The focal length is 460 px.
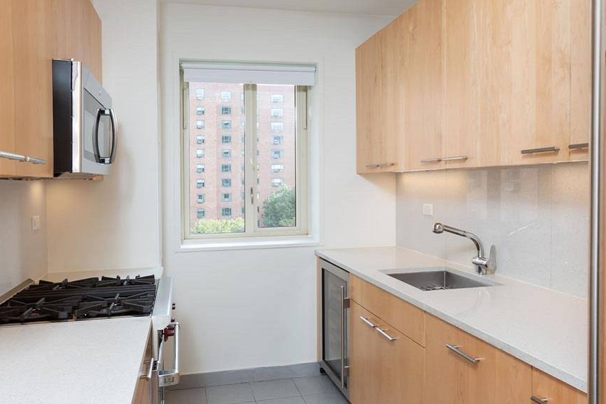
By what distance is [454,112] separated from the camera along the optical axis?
2.10 metres

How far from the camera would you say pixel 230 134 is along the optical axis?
335cm

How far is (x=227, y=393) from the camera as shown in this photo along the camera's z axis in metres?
3.03

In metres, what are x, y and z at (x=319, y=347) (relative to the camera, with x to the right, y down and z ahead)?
(0.12, 1.04, 3.31)

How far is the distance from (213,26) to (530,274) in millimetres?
2429

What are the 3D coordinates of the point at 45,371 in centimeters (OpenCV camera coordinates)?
(-68, 45, 120)

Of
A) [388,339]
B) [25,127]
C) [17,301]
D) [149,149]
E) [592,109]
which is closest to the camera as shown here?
[592,109]

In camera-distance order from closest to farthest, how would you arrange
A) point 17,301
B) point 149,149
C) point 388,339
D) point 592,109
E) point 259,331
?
point 592,109 < point 17,301 < point 388,339 < point 149,149 < point 259,331

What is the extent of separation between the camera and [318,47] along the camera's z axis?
325 cm

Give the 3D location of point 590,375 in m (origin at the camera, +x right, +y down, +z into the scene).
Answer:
(0.59, 0.36, 0.96)

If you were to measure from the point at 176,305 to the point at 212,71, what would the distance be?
1612 mm

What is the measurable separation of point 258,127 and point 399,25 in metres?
1.27

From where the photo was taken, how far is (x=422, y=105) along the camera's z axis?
239 centimetres

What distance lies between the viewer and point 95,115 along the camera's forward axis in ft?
5.79

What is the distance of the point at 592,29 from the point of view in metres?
0.94

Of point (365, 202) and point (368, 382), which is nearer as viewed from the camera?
point (368, 382)

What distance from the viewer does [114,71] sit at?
265 cm

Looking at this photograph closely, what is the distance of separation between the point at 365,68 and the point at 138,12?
1.49 m

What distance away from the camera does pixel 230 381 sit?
316cm

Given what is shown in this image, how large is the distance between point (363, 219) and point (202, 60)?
1596mm

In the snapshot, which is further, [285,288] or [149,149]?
[285,288]

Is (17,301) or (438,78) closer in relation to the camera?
(17,301)

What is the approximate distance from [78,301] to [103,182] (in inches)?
39.7
